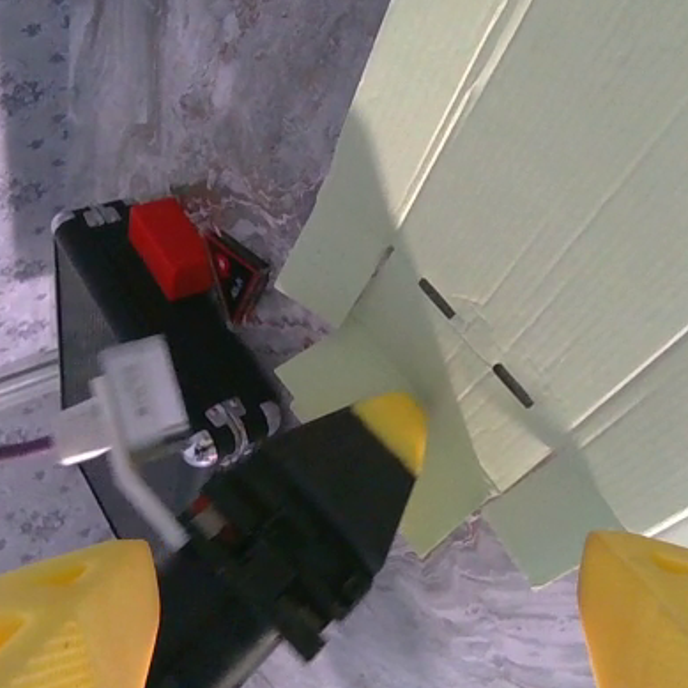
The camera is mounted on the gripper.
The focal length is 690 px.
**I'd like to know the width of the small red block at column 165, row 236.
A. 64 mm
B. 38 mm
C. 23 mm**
B.

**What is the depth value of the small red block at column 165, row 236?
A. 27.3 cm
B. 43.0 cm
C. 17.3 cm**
B.

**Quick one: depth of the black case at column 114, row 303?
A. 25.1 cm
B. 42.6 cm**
B.

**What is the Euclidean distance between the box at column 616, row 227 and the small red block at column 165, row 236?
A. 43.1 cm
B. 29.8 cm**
B.

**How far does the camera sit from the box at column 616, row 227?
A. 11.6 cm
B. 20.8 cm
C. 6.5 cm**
B.

